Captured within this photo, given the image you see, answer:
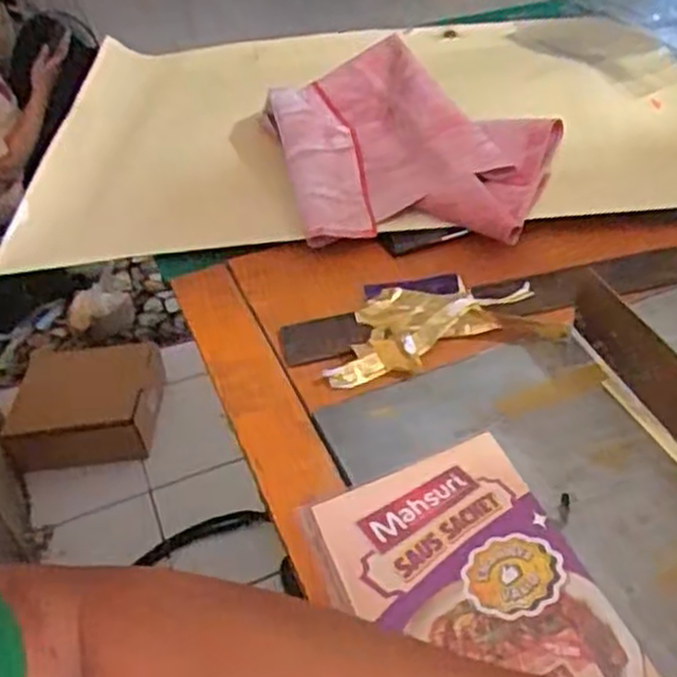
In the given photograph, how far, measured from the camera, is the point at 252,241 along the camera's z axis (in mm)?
759

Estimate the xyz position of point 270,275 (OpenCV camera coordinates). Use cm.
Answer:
(-5.9, -5.6, 74.5)

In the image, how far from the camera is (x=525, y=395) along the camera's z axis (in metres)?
0.561

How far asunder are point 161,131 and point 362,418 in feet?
2.465

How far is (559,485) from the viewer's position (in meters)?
0.485

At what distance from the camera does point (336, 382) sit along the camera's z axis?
59.3 cm

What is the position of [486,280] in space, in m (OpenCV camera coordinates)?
(0.127, -0.050, 0.685)

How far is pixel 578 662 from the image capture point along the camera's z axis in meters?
0.390

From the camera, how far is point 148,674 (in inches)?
14.42

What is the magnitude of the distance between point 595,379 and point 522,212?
0.211 meters

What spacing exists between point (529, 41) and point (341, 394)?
64.3 centimetres

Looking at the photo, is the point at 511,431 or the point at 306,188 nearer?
the point at 511,431

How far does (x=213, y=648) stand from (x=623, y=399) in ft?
1.046

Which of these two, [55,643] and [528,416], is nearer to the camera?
[55,643]

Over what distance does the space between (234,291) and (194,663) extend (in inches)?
16.24

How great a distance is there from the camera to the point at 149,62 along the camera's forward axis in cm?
115.0

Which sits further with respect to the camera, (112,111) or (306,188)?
(112,111)

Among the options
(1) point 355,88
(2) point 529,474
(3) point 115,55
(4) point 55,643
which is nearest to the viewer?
(4) point 55,643

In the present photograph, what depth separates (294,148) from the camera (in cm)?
79.4

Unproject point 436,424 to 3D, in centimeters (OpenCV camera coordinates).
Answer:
(6.8, 6.0, 55.1)

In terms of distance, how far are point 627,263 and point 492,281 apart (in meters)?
0.120

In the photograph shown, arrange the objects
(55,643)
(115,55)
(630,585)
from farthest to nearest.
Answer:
(115,55) > (630,585) > (55,643)

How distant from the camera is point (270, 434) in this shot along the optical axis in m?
0.570
